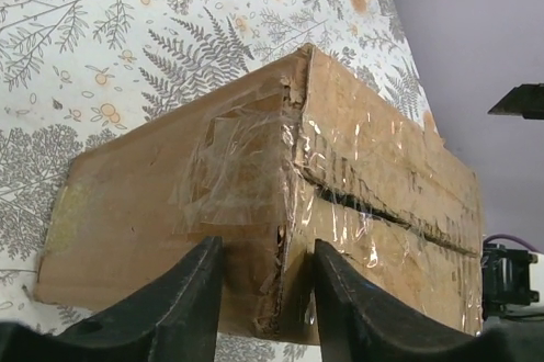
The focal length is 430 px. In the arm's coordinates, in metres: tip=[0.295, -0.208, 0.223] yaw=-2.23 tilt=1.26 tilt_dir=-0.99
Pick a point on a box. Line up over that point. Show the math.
Box: at (292, 156)
Spot straight below the gripper: (57, 273)
Gap right in the image ≈ -0.007 m, ignoring height (the point only appears right of the landing spot because of the viewpoint)
Gap up in the image ≈ 0.027 m
Image right, in the arm's axes = (cos(yaw), sin(yaw)) = (cos(-2.23), sin(-2.23)) = (-0.612, -0.790)
Image up, in the arm's axes = (-sin(yaw), cos(yaw)) = (0.790, -0.612)
Move = gap right × image right + gap up × image up = -0.007 × (-0.612, -0.790) + 0.027 × (0.790, -0.612) = (0.026, -0.011) m
New position = tip + move = (0.295, -0.208) + (0.026, -0.011) = (0.321, -0.219) m
Distance to move = √(0.026² + (-0.011)²) = 0.028 m
Already lined up (within 0.02 m)? 0.028 ≥ 0.02, so no
